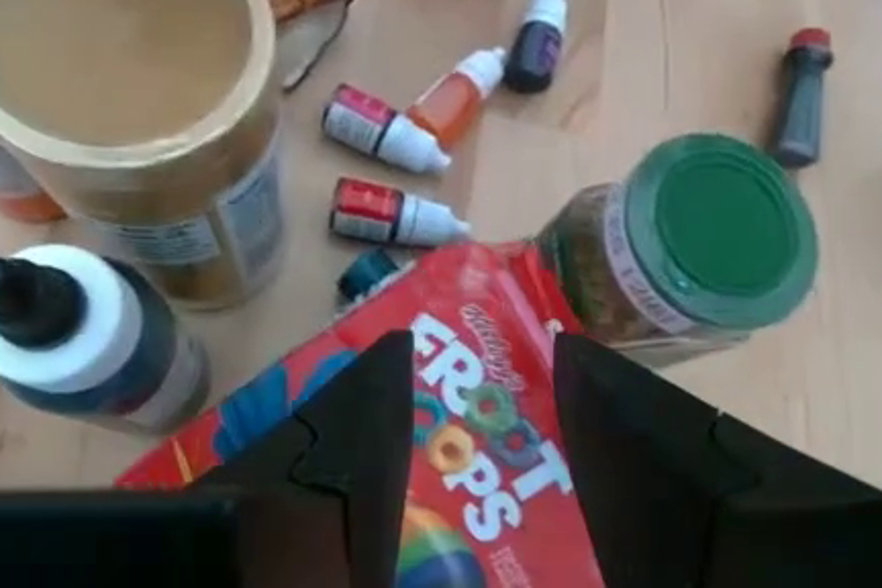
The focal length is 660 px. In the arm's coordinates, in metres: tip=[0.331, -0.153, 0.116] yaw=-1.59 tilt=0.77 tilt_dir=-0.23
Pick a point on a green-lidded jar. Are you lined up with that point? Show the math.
Green-lidded jar: pixel (691, 256)
Where the gripper would land if lowered vertically: (457, 391)
Gap right in the picture: about 0.047 m
Gap up in the picture: about 0.026 m
Picture right, in the arm's axes = (cos(yaw), sin(yaw)) = (cos(-1.59), sin(-1.59)) = (-0.019, -1.000)
Picture up, in the arm's axes = (-sin(yaw), cos(yaw)) = (1.000, -0.019)
Move = gap right * picture right + gap up * picture up = 0.047 * (-0.019, -1.000) + 0.026 * (1.000, -0.019) = (0.025, -0.047) m
Goal = tip + move = (0.331, -0.153) + (0.025, -0.047) = (0.356, -0.200) m
Length of the move = sqrt(0.025^2 + (-0.047)^2) = 0.053 m
Lined up (within 0.02 m)? 0.053 >= 0.02, so no
